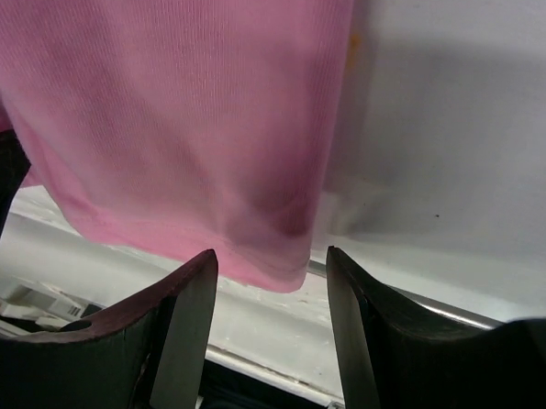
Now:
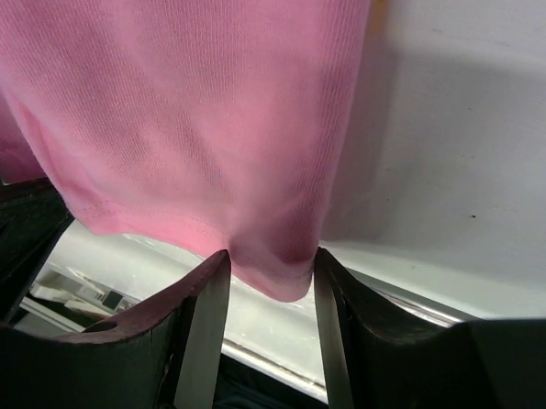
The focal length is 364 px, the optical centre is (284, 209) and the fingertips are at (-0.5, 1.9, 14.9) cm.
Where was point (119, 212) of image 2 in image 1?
[112, 224]
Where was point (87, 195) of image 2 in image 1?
[83, 208]
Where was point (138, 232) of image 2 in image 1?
[128, 244]
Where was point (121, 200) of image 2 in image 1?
[114, 212]
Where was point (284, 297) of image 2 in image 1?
[280, 290]
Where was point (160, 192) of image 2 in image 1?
[150, 203]
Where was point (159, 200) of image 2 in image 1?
[150, 212]
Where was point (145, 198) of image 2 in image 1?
[137, 210]
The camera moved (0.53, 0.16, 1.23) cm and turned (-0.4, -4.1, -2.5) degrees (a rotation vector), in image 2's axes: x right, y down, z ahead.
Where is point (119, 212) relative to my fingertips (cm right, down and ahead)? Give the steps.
Match in image 1: (112, 224)
Lens distortion: small
With the camera's turn undone = (112, 224) rotated by (0.4, 4.1, 2.5) degrees = (142, 214)
Parallax in x = 142 - 119 = 23 px
Pixels from centre = 142 - 284 = -142 px
Depth = (focal length * move right - pixels from centre * move ahead) / parallax = (364 * 0.53 - (-142) * 1.23) / 23 = (192.92 - (-174.66)) / 23 = 367.58 / 23 = 16.0 cm
Right of the camera = (x - centre x) * depth / focal length = (119 - 284) * 16.0 / 364 = -7.3 cm
Down from the camera = (y - centre y) * depth / focal length = (212 - 209) * 16.0 / 364 = 0.1 cm
Offset = (right, down, depth) - fingertips = (-7.3, 0.1, 16.0) - (-0.5, 1.9, 14.9) = (-6.8, -1.8, 1.1) cm
Between the fingers? no
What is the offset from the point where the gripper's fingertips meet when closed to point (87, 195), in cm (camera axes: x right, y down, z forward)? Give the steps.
Match in image 1: (83, 208)
Lens distortion: small
With the camera's turn undone = (83, 208) rotated by (0.4, 4.1, 2.5) degrees = (116, 198)
Parallax in x = 116 - 87 = 29 px
Pixels from centre = 116 - 284 = -168 px
Depth = (focal length * move right - pixels from centre * move ahead) / parallax = (364 * 0.53 - (-168) * 1.23) / 29 = (192.92 - (-206.64)) / 29 = 399.56 / 29 = 13.8 cm
Right of the camera = (x - centre x) * depth / focal length = (87 - 284) * 13.8 / 364 = -7.5 cm
Down from the camera = (y - centre y) * depth / focal length = (195 - 209) * 13.8 / 364 = -0.5 cm
Offset = (right, down, depth) - fingertips = (-7.5, -0.5, 13.8) - (-0.5, 1.9, 14.9) = (-7.0, -2.4, -1.1) cm
Between the fingers? no
